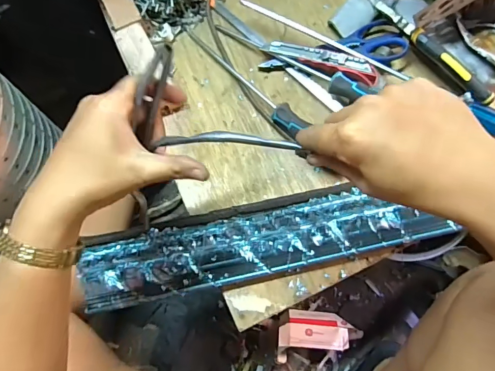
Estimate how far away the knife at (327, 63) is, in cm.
52.4
